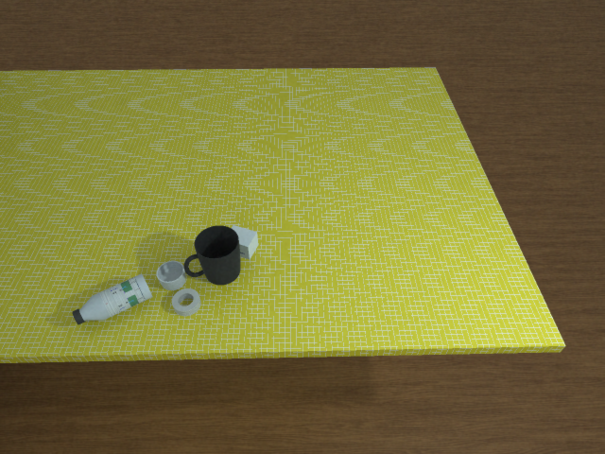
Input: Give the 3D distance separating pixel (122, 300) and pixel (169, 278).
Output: 4.5 in
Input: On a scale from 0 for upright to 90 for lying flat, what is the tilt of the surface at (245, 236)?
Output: 90°
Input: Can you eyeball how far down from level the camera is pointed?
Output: 47°
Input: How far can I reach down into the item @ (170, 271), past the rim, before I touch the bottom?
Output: 1.0 in
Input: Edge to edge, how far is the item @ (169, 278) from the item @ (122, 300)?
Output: 1.0 in
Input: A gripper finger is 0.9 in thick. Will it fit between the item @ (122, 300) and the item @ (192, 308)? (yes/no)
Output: yes
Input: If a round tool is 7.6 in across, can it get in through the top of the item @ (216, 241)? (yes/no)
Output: no
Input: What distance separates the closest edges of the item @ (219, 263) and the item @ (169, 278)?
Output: 0.4 in
